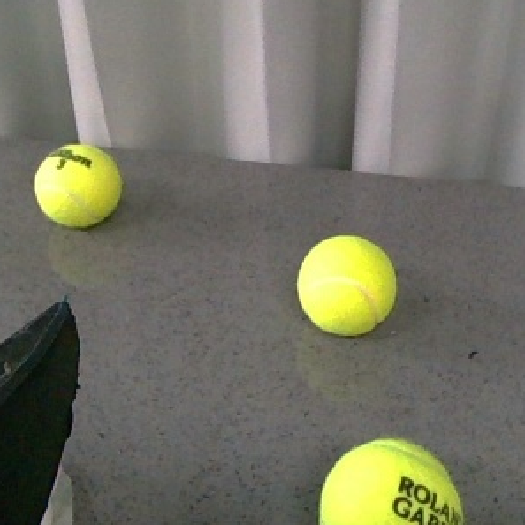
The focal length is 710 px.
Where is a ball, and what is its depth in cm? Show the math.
Pixel: (391, 522)
Edges: (320, 511), (462, 511)
Size in the image = 462 - 320 = 142 px
Real size ≈ 6.4 cm
Depth = focal length * real size / size in the image = 710 * 6.4 / 142 = 32.0 cm
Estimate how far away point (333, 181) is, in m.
0.660
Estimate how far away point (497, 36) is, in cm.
61.4
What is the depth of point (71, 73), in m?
0.666
